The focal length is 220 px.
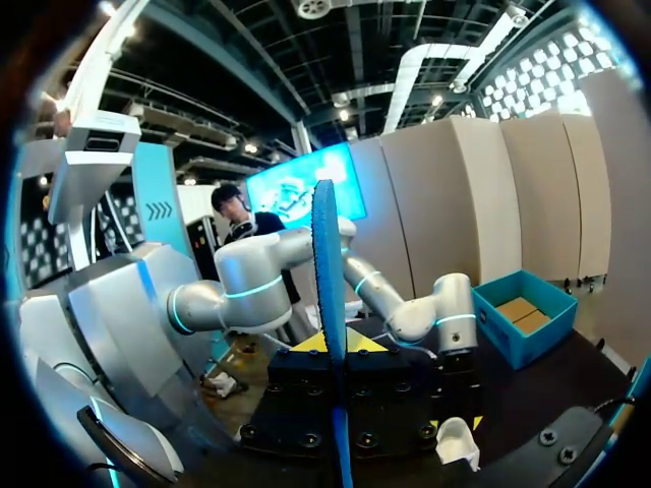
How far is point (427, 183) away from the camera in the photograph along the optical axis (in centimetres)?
169.5

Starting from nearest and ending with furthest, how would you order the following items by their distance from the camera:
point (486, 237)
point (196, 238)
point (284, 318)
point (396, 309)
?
point (284, 318) → point (396, 309) → point (486, 237) → point (196, 238)

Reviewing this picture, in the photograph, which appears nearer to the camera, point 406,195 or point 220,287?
point 220,287

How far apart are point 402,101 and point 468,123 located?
3939mm

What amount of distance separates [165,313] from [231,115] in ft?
15.247

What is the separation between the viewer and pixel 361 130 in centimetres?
578.0

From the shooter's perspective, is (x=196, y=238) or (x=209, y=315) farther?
(x=196, y=238)

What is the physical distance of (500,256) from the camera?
1617mm

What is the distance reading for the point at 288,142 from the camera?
510.3cm

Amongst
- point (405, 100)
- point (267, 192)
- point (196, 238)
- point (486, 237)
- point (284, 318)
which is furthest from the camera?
point (405, 100)

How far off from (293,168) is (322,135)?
481.1 centimetres

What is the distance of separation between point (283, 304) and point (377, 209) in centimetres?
171.3

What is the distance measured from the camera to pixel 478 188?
146.3 cm

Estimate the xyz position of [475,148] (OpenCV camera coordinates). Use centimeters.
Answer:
(116.6, -86.9, 141.7)

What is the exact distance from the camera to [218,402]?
54.71 inches

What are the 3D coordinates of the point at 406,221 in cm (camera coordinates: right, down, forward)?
(62.1, -27.0, 191.6)

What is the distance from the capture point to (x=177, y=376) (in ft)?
1.037

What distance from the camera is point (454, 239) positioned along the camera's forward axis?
1.698 metres

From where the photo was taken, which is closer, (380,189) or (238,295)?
(238,295)

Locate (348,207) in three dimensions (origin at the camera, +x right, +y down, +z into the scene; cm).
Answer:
(7.1, -34.0, 170.2)

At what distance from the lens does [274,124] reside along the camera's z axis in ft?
14.276

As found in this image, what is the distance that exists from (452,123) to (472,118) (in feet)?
1.016

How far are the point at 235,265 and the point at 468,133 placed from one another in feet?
6.365
